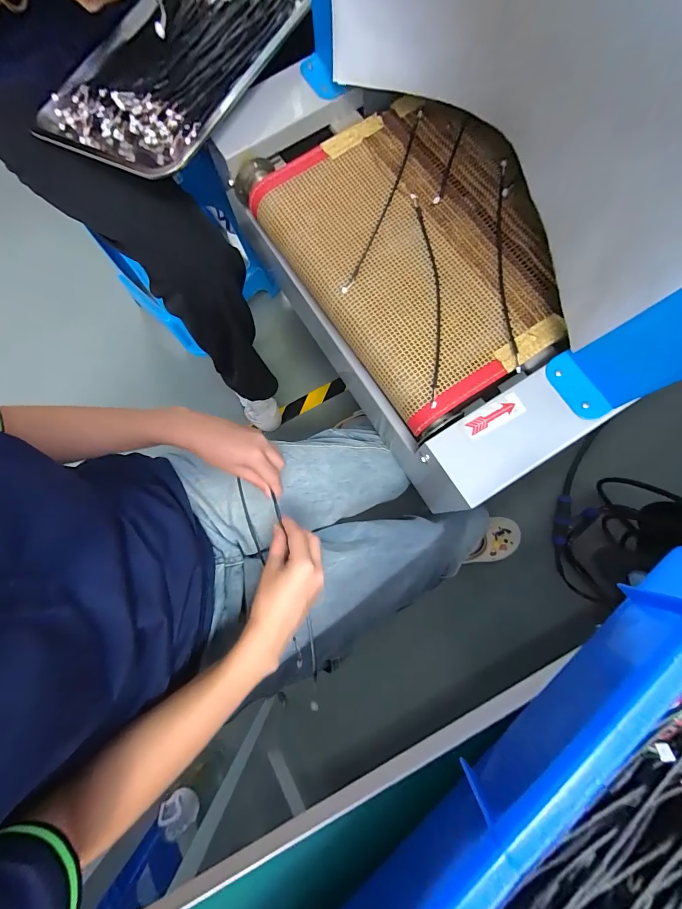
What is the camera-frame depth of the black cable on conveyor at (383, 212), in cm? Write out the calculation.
Opposite edges: (423, 112), (346, 293)
Real size across the line of sight ≈ 25.0 cm
Size in pixels = sqrt((423 - 346)^2 + (293 - 112)^2) = 197 px
Focal length ≈ 360 px
Depth = focal length * real size / size in pixels = 360 * 25.0 / 197 = 45.7 cm
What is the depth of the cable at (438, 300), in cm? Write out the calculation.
Opposite edges: (416, 196), (435, 407)
Real size across the line of sight ≈ 25.4 cm
Size in pixels = sqrt((435 - 416)^2 + (407 - 196)^2) = 212 px
Depth = focal length * real size / size in pixels = 360 * 25.4 / 212 = 43.1 cm
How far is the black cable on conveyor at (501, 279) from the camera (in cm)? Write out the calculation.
Opposite edges: (499, 164), (515, 374)
Real size across the line of sight ≈ 25.2 cm
Size in pixels = sqrt((515 - 499)^2 + (374 - 164)^2) = 211 px
Depth = focal length * real size / size in pixels = 360 * 25.2 / 211 = 43.0 cm
